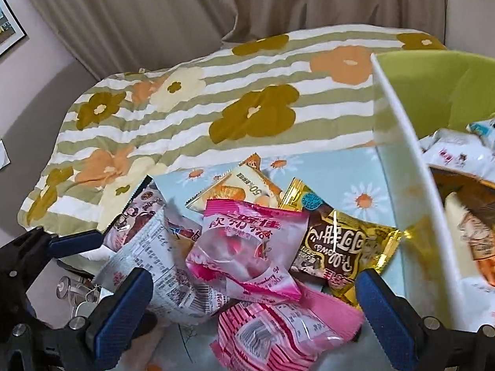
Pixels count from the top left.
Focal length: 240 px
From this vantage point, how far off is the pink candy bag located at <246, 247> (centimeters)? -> around 16.1 centimeters
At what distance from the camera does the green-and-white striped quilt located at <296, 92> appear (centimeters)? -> around 68.4 centimeters
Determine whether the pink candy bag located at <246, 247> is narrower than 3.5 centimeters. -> no
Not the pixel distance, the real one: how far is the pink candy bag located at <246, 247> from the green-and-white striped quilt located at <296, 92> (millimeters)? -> around 657 millimeters
